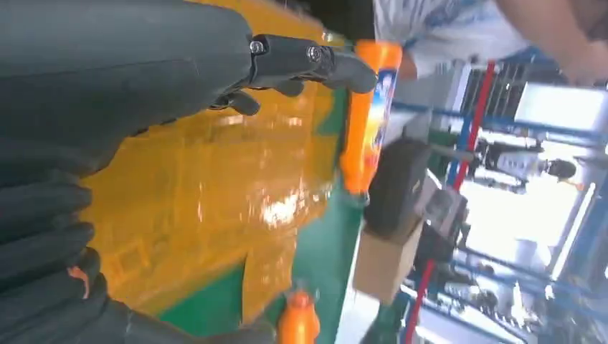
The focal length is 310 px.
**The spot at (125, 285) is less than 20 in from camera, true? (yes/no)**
Yes.

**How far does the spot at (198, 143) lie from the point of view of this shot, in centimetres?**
Approximately 28.9 cm.

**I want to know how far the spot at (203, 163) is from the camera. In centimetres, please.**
Approximately 30.1 cm.

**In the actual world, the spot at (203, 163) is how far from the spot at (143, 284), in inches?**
Approximately 4.9 in.

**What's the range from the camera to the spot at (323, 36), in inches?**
Approximately 16.6 in.

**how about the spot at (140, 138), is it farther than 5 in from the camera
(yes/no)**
Yes.

